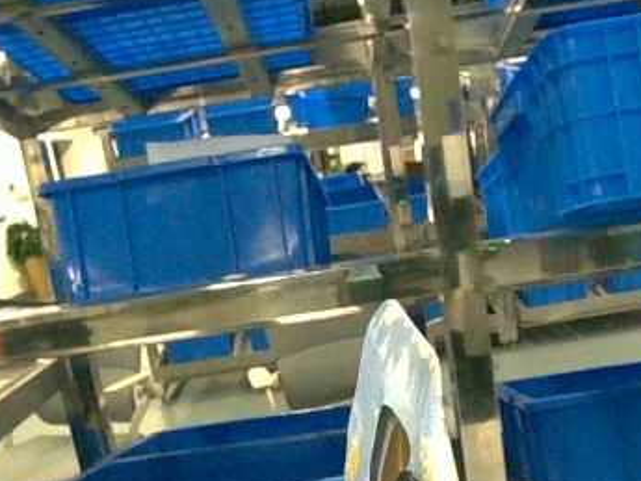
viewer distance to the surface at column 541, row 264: 0.659 m
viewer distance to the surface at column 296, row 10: 1.141 m
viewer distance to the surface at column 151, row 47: 1.169 m
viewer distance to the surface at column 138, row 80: 1.309 m
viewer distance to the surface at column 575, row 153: 0.662 m
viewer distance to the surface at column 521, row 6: 1.150 m
